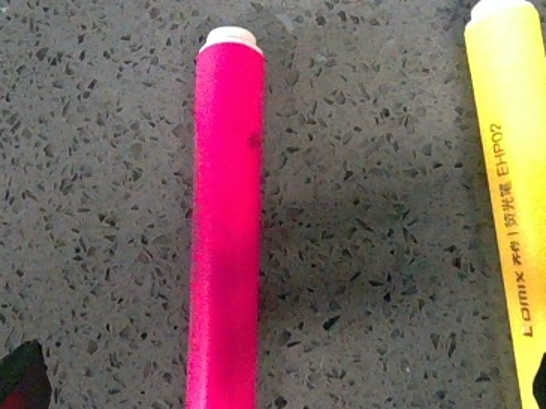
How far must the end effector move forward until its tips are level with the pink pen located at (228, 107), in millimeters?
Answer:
49 mm
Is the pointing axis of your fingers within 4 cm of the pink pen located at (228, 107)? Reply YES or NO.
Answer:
YES
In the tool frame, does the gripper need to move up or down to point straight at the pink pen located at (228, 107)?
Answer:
up
